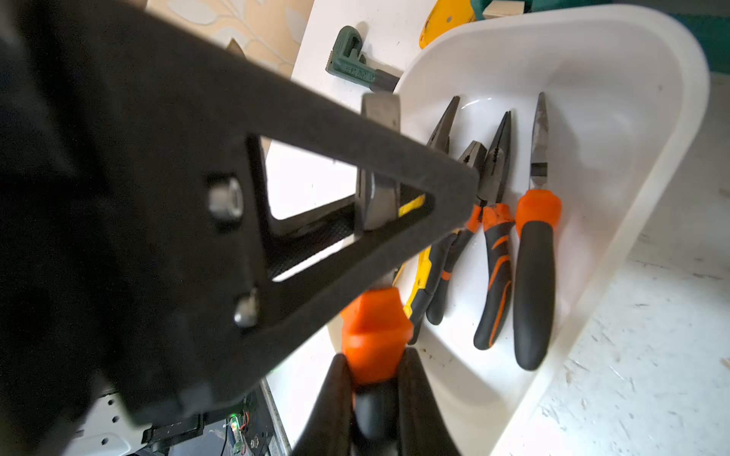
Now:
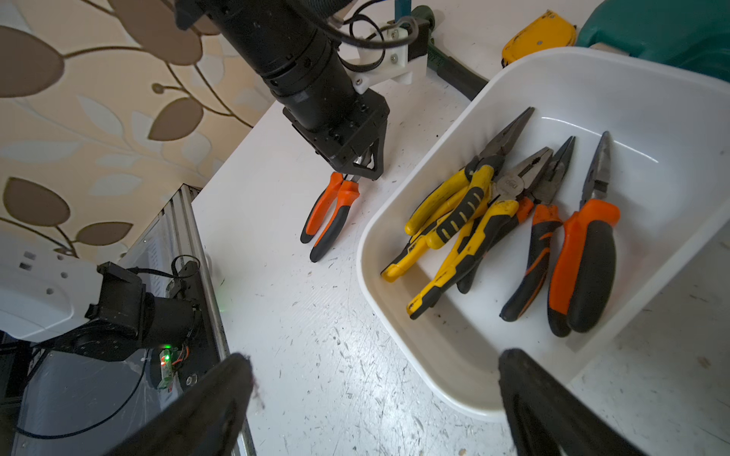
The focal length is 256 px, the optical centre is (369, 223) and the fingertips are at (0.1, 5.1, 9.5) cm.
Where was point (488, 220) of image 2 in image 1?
[431, 245]
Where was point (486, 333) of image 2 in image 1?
[469, 362]
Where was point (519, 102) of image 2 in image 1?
[442, 96]
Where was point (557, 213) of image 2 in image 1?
[507, 210]
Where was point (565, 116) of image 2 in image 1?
[493, 91]
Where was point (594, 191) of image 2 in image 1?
[531, 178]
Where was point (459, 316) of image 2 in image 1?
[442, 347]
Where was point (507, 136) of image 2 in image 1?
[434, 142]
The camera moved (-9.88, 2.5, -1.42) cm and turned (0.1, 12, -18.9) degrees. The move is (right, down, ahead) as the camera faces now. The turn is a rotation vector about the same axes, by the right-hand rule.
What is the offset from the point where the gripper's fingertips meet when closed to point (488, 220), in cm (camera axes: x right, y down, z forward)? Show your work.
Same point in image 1: (431, 245)
Lens distortion: small
With the camera's turn undone = (431, 245) rotated by (-0.1, -12, 18.9) degrees = (367, 255)
Shift in x = 367 - 488 = -121 px
Pixels from centre = 367 - 369 = -2 px
Depth = (focal length * move right - pixels from centre * move ahead) / shift = (256 * (-9.88) - (-2) * (-1.42)) / (-121) = (-2529.28 - 2.84) / (-121) = -2532.12 / (-121) = 20.9 cm
Right of the camera = (x - centre x) * depth / focal length = (488 - 369) * 20.9 / 256 = 9.7 cm
Down from the camera = (y - centre y) * depth / focal length = (220 - 223) * 20.9 / 256 = -0.2 cm
Offset = (right, down, depth) - fingertips = (9.7, -0.2, 20.9) - (0.1, 5.1, 9.5) = (9.6, -5.3, 11.4) cm
Would the fingertips close on that exact spot? no
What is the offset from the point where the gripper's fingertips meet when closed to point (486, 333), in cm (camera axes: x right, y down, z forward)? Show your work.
Same point in image 1: (469, 362)
Lens distortion: small
With the camera's turn undone = (469, 362) rotated by (-0.1, -12, 18.9) degrees = (365, 373)
Shift in x = 365 - 486 = -121 px
Pixels from centre = 365 - 369 = -4 px
Depth = (focal length * move right - pixels from centre * move ahead) / shift = (256 * (-9.88) - (-4) * (-1.42)) / (-121) = (-2529.28 - 5.68) / (-121) = -2534.96 / (-121) = 21.0 cm
Right of the camera ~ 9.6 cm
Down from the camera ~ 8.5 cm
Offset = (right, down, depth) - fingertips = (9.6, 8.5, 21.0) - (0.1, 5.1, 9.5) = (9.5, 3.4, 11.5) cm
Would the fingertips close on that exact spot? no
